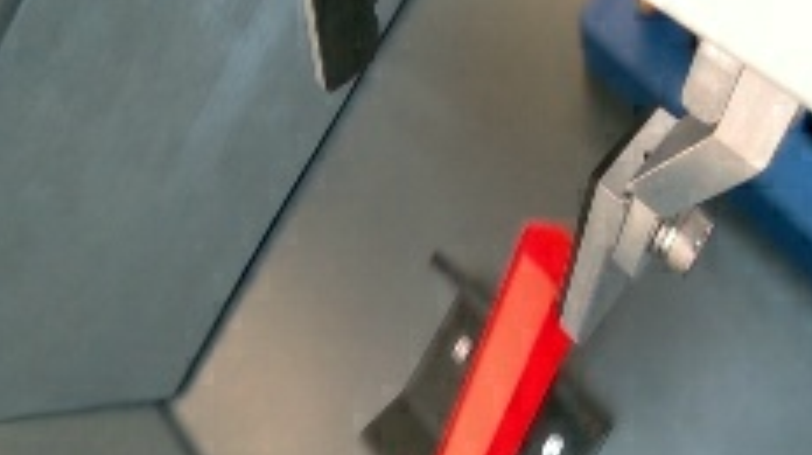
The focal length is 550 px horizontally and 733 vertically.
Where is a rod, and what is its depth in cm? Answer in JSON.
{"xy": [509, 379], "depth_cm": 27.3}
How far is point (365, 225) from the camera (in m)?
0.420
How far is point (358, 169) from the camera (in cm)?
42.8
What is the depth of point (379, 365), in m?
0.401
